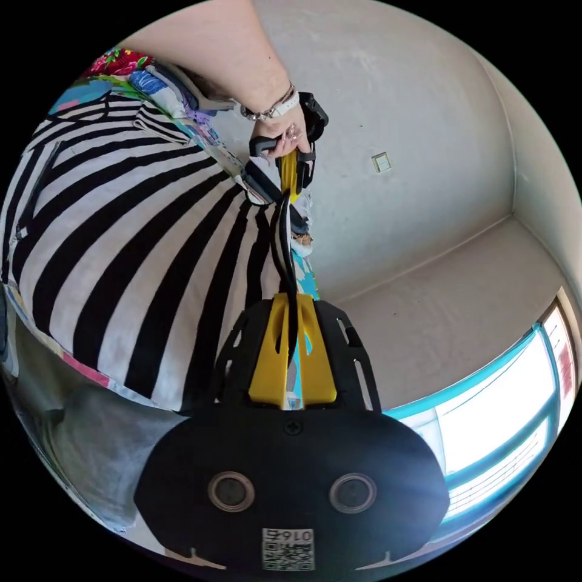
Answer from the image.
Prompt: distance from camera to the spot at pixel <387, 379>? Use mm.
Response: About 1127 millimeters

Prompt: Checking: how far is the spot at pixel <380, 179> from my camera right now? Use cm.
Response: About 91.6 centimeters

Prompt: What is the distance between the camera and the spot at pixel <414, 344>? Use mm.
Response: About 1160 millimeters

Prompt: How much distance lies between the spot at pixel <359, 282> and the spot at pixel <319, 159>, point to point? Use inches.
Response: About 47.9 inches

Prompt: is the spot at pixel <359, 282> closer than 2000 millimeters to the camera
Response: Yes

